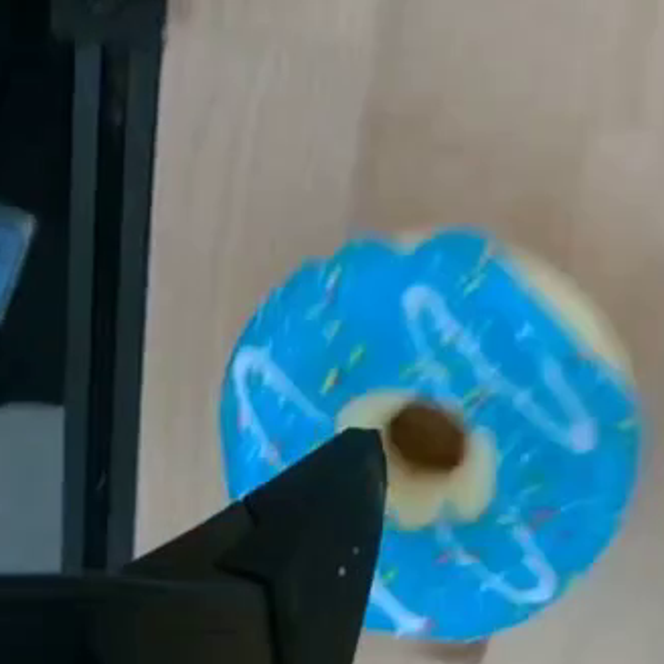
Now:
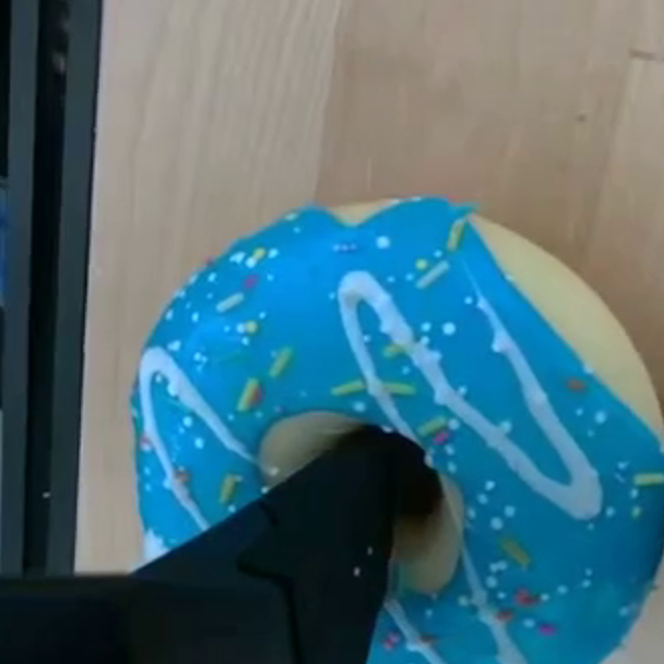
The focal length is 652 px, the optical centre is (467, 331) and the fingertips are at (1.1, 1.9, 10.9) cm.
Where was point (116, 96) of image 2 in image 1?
[176, 152]
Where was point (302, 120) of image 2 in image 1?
[336, 169]
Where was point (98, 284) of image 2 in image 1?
[162, 300]
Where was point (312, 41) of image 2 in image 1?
[344, 113]
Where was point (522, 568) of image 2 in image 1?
[543, 491]
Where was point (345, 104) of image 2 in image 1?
[372, 157]
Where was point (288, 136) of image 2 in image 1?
[323, 180]
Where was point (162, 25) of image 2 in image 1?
[216, 93]
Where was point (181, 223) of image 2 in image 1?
[231, 250]
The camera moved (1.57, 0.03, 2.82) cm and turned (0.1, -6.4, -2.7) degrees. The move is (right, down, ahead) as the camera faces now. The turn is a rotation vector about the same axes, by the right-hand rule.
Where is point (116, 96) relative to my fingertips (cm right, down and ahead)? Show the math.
Match in image 1: (176, 152)
Lens distortion: small
Corrected for the turn = (176, 152) rotated by (-0.1, 6.4, 2.7) degrees = (268, 149)
Parallax in x = 268 − 116 = 152 px
Pixels from centre = 268 − 467 = -199 px
Depth = (focal length × move right − pixels from centre × move ahead) / parallax = (652 × 1.57 − (-199) × 2.82) / 152 = (1023.64 − (-561.18)) / 152 = 1584.82 / 152 = 10.4 cm
Right of the camera = (x − centre x) × depth / focal length = (116 − 467) × 10.4 / 652 = -5.6 cm
Down from the camera = (y − centre y) × depth / focal length = (96 − 331) × 10.4 / 652 = -3.7 cm
Offset = (right, down, depth) − fingertips = (-5.6, -3.7, 10.4) − (1.1, 1.9, 10.9) = (-6.7, -5.6, -0.5) cm
Between the fingers? no
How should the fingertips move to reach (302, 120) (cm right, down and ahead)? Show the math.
Match in image 1: (336, 169)
Lens distortion: small
Corrected for the turn = (336, 169) rotated by (-0.1, 6.4, 2.7) degrees = (418, 168)
Parallax in x = 418 − 302 = 116 px
Pixels from centre = 418 − 467 = -49 px
Depth = (focal length × move right − pixels from centre × move ahead) / parallax = (652 × 1.57 − (-49) × 2.82) / 116 = (1023.64 − (-138.18)) / 116 = 1161.82 / 116 = 10.0 cm
Right of the camera = (x − centre x) × depth / focal length = (302 − 467) × 10.0 / 652 = -2.5 cm
Down from the camera = (y − centre y) × depth / focal length = (120 − 331) × 10.0 / 652 = -3.2 cm
Offset = (right, down, depth) − fingertips = (-2.5, -3.2, 10.0) − (1.1, 1.9, 10.9) = (-3.6, -5.1, -0.9) cm
Between the fingers? no
